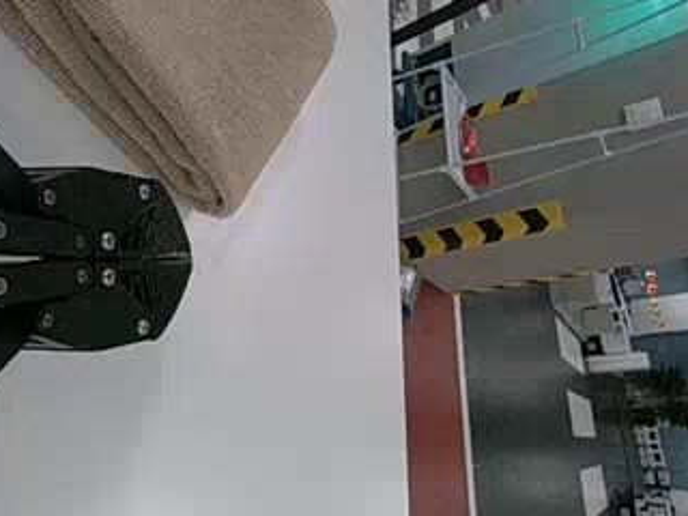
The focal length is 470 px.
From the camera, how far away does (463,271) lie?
2.50m

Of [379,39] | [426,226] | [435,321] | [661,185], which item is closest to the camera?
[379,39]

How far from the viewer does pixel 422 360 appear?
2.55 metres

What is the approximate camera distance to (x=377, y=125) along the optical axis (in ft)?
1.65

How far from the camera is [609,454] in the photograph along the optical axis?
7.72m

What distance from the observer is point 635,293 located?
11.65 meters

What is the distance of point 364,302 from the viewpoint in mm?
404

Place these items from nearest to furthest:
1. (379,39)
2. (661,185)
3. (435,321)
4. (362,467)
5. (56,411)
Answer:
(56,411)
(362,467)
(379,39)
(661,185)
(435,321)

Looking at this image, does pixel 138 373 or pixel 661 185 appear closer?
pixel 138 373

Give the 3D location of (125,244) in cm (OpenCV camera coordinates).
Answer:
(-7.8, -0.5, 16.6)

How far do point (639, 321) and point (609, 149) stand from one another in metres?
12.21

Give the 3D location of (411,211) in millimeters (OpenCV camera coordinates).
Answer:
(333, -227, 2292)

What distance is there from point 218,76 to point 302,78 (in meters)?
0.08

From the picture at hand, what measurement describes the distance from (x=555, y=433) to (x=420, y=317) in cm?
321.5

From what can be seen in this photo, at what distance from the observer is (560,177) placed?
1.95m

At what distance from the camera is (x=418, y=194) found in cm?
230.5

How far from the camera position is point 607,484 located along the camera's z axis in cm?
695.6

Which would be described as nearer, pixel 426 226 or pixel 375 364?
pixel 375 364

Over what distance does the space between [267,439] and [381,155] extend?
31.6 centimetres

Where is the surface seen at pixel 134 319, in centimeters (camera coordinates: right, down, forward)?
(-7.5, 2.2, 16.8)

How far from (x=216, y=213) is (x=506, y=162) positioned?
6.852 feet

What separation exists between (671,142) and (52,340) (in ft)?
7.03

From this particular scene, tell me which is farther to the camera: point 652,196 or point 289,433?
point 652,196
